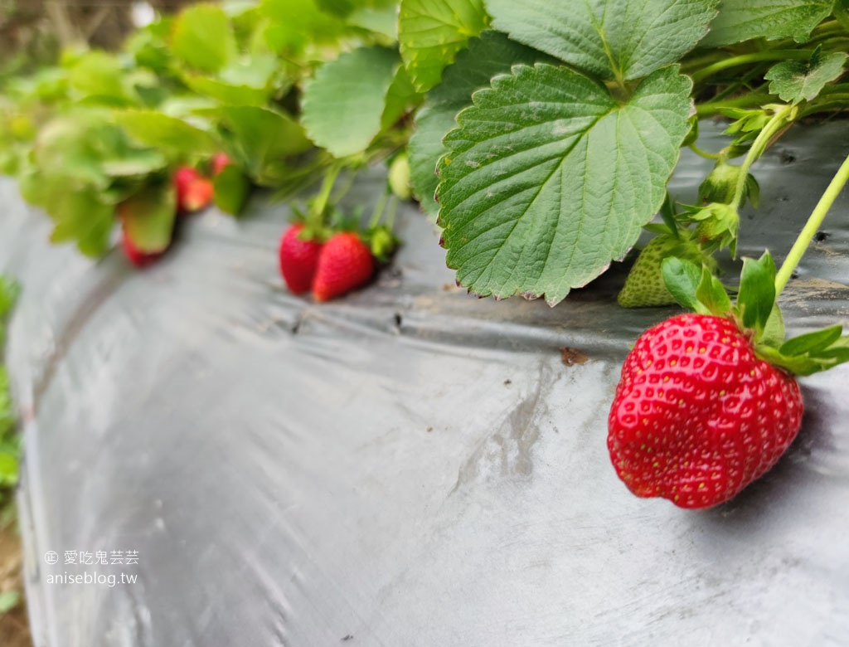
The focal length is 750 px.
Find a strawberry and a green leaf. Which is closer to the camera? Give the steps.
Strawberry: at (699, 412), depth ≈ 14.7 cm
Green leaf: at (555, 178), depth ≈ 18.2 cm
Comparison: 14.7 < 18.2
Closer: strawberry
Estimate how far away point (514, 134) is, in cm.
18.3
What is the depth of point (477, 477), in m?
0.20
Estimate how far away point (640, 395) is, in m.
0.15
